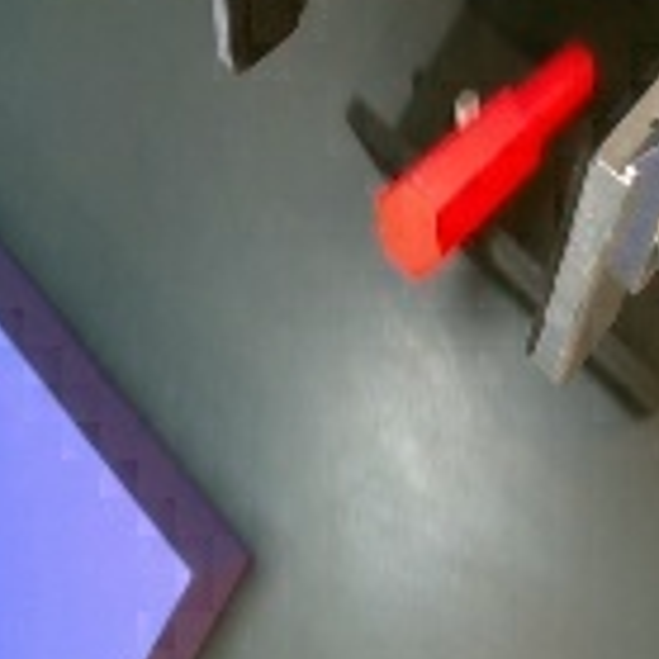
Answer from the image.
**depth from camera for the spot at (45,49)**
34.4 centimetres

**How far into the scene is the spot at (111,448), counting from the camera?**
26.5 centimetres

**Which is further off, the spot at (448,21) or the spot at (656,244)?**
The spot at (448,21)

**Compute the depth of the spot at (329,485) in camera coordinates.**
28.5 centimetres

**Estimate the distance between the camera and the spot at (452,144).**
20.9 centimetres

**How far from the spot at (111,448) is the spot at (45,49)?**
16.0 centimetres

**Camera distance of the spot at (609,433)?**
25.8 centimetres

